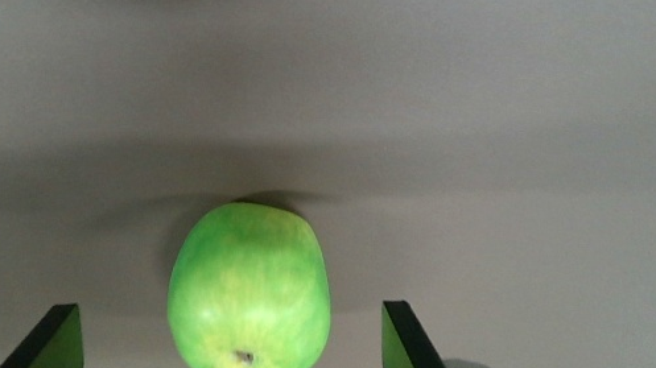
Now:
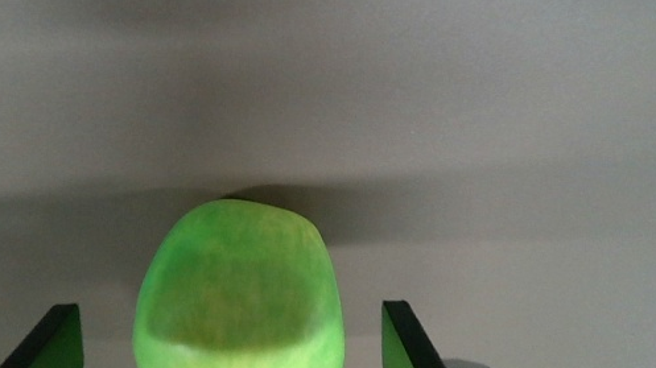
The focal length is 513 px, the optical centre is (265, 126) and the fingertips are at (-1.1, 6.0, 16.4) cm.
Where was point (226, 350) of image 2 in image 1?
[239, 316]
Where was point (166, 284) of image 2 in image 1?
[194, 267]
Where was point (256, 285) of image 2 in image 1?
[262, 268]
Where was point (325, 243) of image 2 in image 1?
[316, 234]
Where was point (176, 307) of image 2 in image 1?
[202, 285]
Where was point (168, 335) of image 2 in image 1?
[196, 306]
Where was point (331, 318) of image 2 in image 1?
[320, 294]
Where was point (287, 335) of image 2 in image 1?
[285, 306]
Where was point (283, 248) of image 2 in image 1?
[282, 241]
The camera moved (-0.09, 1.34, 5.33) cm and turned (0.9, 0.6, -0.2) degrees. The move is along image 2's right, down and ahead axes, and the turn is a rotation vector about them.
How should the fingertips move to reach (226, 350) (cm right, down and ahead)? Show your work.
In image 1: (239, 316)
Lens distortion: small
Without the rotation = (239, 316) rotated by (-0.9, -0.6, 0.2) degrees = (233, 325)
Parallax in y = 325 - 350 = -25 px
Pixels from centre = 325 - 126 = 199 px
Depth = (focal length × move down - pixels from centre × move ahead) / parallax = (513 × 1.34 - 199 × 5.33) / (-25) = (687.42 - 1060.67) / (-25) = -373.25 / (-25) = 14.9 cm
Right of the camera = (x - centre x) × depth / focal length = (226 - 265) × 14.9 / 513 = -1.1 cm
Down from the camera = (y - centre y) × depth / focal length = (350 - 126) × 14.9 / 513 = 6.5 cm
Offset = (right, down, depth) - fingertips = (-1.1, 6.5, 14.9) - (-1.1, 6.0, 16.4) = (0.0, 0.5, -1.5) cm
If I closed now, would that point be between the fingertips? yes
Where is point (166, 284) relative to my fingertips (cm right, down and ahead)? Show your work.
In image 1: (194, 267)
Lens distortion: small
Without the rotation = (194, 267) rotated by (-0.9, -0.6, 0.2) degrees = (188, 276)
Parallax in x = 188 - 166 = 22 px
Pixels from centre = 188 - 265 = -77 px
Depth = (focal length × move right - pixels from centre × move ahead) / parallax = (513 × (-0.09) - (-77) × 5.33) / 22 = (-46.17 - (-410.41)) / 22 = 364.24 / 22 = 16.6 cm
Right of the camera = (x - centre x) × depth / focal length = (166 - 265) × 16.6 / 513 = -3.2 cm
Down from the camera = (y - centre y) × depth / focal length = (284 - 126) × 16.6 / 513 = 5.1 cm
Offset = (right, down, depth) - fingertips = (-3.2, 5.1, 16.6) - (-1.1, 6.0, 16.4) = (-2.1, -0.9, 0.2) cm
If I closed now, would that point be between the fingertips? maybe
